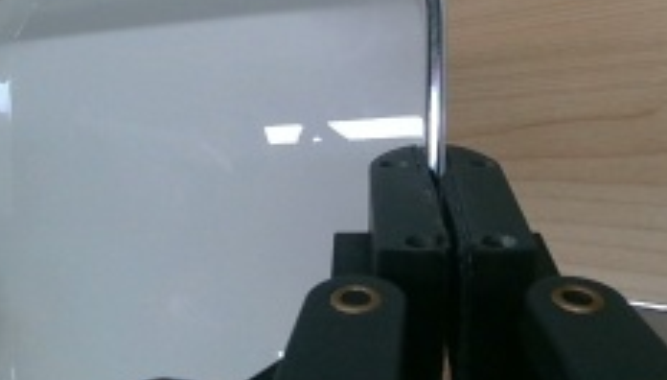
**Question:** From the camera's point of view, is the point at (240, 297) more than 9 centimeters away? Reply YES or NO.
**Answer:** YES

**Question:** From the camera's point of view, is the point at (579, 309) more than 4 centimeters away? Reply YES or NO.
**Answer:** YES

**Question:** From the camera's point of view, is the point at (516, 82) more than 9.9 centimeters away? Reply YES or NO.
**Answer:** YES

